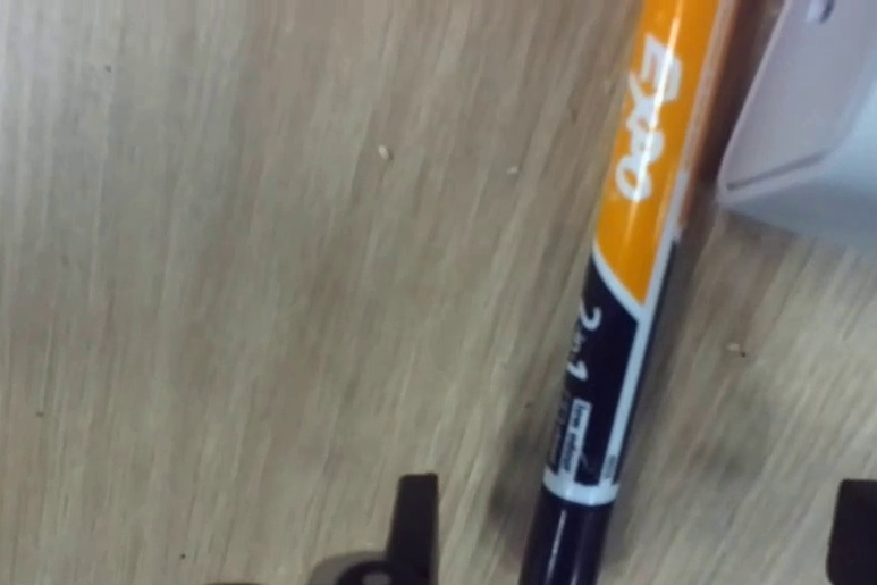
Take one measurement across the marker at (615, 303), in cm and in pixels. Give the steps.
True span ≈ 1.4 cm
Opposite edges: (580, 296), (659, 313)
Span in the image = sqrt((659 - 580)^2 + (313 - 296)^2) = 81 px
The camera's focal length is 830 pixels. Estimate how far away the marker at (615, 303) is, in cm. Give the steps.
Distance = focal length * true span / span in the image = 830 * 1.4 / 81 = 14.3 cm
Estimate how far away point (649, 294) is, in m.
0.148
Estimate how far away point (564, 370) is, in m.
0.174
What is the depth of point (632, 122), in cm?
13.7
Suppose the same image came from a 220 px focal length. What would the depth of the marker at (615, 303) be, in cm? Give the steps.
Distance = focal length * true span / span in the image = 220 * 1.4 / 81 = 3.8 cm
